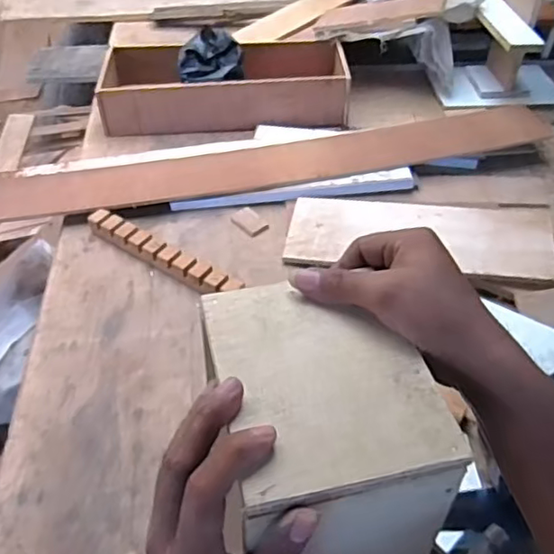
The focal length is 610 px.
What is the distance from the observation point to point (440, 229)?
1.075 m

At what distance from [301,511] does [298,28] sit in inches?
56.07

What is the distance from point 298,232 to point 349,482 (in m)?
0.826

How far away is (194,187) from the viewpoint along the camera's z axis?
1.193 meters

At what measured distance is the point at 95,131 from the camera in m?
1.361

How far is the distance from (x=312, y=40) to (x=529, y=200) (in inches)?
25.11

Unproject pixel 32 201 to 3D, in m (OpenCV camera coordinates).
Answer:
(-0.466, -0.145, 1.150)

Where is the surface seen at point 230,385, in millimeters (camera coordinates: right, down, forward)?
(-26, 61, 340)

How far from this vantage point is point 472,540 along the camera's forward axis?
0.715m

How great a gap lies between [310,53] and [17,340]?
93.1 centimetres

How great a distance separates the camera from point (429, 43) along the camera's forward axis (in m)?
1.379

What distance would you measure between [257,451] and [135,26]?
66.65 inches

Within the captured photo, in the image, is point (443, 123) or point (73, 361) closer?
point (73, 361)

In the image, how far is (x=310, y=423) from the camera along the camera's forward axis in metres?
0.337

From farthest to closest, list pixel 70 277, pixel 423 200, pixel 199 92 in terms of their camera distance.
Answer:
1. pixel 199 92
2. pixel 423 200
3. pixel 70 277

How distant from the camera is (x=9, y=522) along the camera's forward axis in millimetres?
766

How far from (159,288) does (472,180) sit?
67.5cm

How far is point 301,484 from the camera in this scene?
0.311m

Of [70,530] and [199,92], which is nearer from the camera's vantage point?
[70,530]

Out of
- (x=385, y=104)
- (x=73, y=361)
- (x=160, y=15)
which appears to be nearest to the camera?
(x=73, y=361)

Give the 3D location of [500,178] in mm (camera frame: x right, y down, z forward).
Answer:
(461, -203, 1251)

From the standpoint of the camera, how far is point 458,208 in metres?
1.119
